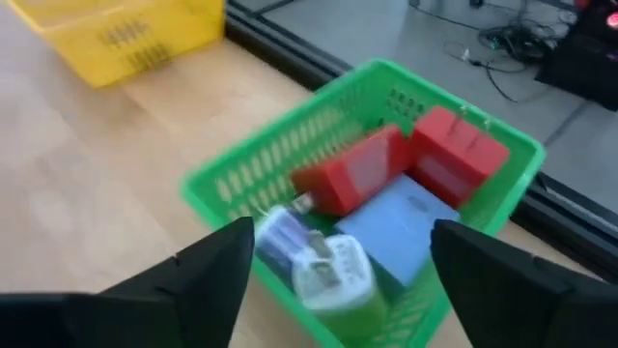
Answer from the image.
**Question:** Range to the blue block located at (398, 227), in centimeters?
**Answer:** It's roughly 15.1 centimeters from the lens.

**Question:** Tell me which of the surface at (292, 304) and the surface at (501, 329) sits nearer to the lens.
**Answer:** The surface at (501, 329) sits closer.

**Question:** depth of the surface at (270, 159)
Give it in centimeters.
**Answer:** Around 16.2 centimeters.

**Question:** At what distance from the camera does the surface at (195, 142) appear, in centimeters?
**Answer:** I'd estimate 22.2 centimeters.

**Question:** The surface at (466, 263) and the surface at (403, 111): which of them is farther from the lens?
**Answer:** The surface at (403, 111) is further away.

**Question:** How far into the scene is the surface at (461, 304), counting from the camera, in centimeters?
**Answer:** The camera is 8.6 centimeters from the surface at (461, 304).

**Question:** So how far is the blue block located at (398, 227) from the surface at (270, 159), in centimeters?
**Answer:** About 7.2 centimeters apart.

